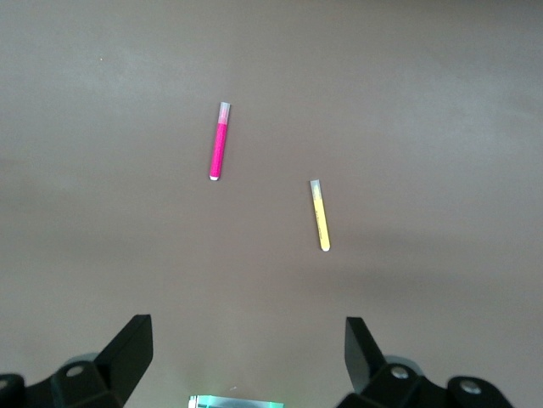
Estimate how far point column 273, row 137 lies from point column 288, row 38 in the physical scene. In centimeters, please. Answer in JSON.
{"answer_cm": 16.2}
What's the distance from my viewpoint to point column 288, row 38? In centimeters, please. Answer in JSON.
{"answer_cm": 54.1}
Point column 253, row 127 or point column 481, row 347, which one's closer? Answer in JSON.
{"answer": "point column 253, row 127"}
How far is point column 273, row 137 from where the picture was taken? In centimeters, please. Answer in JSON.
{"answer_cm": 57.2}
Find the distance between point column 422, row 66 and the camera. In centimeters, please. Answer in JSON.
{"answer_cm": 55.5}
